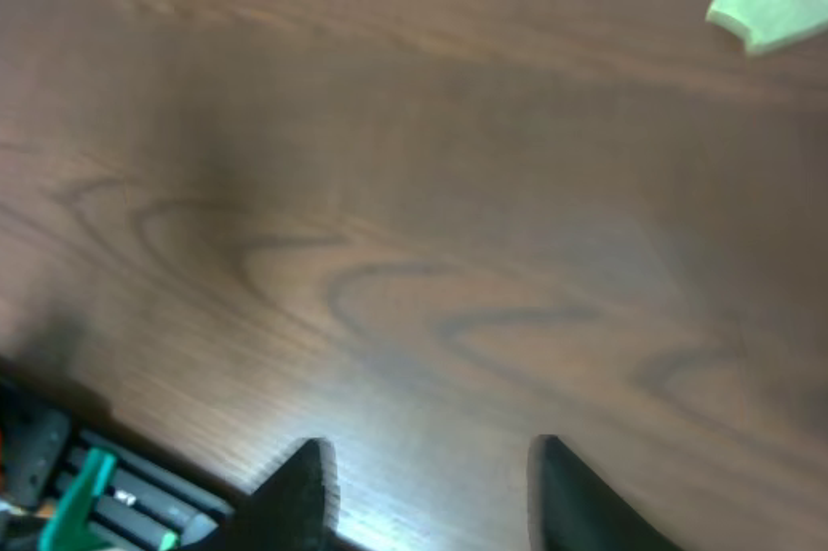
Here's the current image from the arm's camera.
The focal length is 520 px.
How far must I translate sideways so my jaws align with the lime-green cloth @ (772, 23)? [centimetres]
Estimate: 24.3 centimetres right.
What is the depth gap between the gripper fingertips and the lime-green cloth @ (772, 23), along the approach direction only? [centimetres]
Something like 33.7 centimetres.
